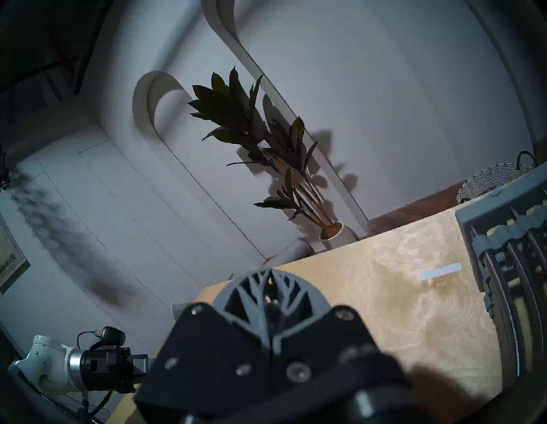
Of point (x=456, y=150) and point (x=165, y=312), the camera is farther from point (x=165, y=312).
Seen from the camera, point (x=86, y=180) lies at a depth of 1.81 metres.
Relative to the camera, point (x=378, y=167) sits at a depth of 1.45 metres.
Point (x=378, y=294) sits 0.24 metres from the camera.
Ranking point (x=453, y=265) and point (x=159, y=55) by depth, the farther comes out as point (x=159, y=55).
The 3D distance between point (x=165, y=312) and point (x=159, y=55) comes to 2.30 metres.
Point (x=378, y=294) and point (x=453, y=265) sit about 0.09 metres from each other.
